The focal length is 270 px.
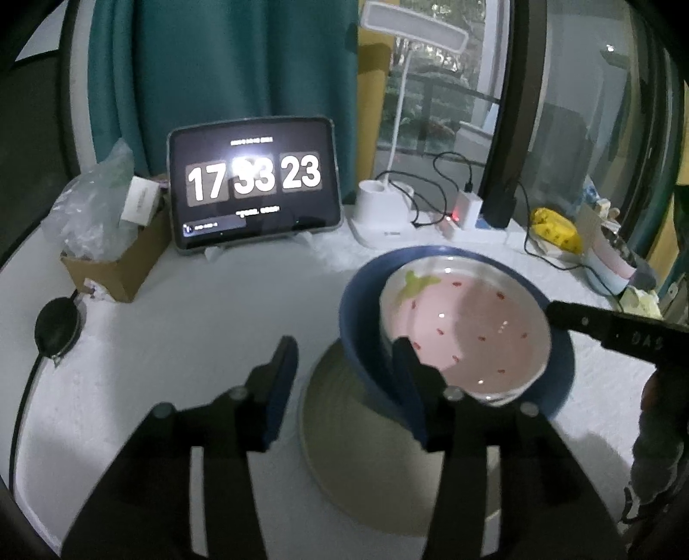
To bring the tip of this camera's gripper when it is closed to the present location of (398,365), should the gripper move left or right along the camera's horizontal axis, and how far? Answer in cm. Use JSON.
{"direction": "right", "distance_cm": 2.3}

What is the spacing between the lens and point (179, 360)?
21.1 cm

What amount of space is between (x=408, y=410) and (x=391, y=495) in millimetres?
118

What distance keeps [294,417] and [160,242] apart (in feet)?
0.985

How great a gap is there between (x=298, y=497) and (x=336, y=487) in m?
0.041

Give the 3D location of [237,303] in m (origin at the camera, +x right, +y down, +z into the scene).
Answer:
(-0.115, 0.027, 0.277)

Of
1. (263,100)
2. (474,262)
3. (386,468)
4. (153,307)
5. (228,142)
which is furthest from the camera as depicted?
(263,100)

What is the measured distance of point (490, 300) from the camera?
7.35 inches

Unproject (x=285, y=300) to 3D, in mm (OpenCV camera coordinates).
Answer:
(-63, 24, 287)

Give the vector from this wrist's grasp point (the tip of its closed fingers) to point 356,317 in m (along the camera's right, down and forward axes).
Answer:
(0.009, -0.011, 0.032)

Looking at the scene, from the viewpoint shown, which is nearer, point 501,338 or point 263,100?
point 501,338

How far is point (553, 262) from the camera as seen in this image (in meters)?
0.402

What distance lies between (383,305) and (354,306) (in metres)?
0.019

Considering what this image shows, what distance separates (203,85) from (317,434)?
45.3cm

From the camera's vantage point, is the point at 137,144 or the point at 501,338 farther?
the point at 137,144

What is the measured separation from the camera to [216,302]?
27.2 centimetres

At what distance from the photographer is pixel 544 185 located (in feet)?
1.839

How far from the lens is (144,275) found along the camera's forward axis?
0.278 metres

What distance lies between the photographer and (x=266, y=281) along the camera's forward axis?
1.006 feet

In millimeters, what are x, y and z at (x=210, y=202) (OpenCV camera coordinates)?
(-178, -103, 316)

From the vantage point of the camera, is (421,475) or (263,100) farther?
(263,100)

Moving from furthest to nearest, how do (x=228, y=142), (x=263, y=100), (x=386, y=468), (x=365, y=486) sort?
(x=263, y=100), (x=228, y=142), (x=386, y=468), (x=365, y=486)

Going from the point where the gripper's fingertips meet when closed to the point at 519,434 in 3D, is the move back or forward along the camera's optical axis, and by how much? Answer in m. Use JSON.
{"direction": "back", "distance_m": 0.076}

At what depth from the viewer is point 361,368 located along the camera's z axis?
12.3cm

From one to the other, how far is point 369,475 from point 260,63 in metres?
0.504

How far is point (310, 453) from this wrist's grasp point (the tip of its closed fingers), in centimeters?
8.0

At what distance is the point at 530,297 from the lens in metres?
0.159
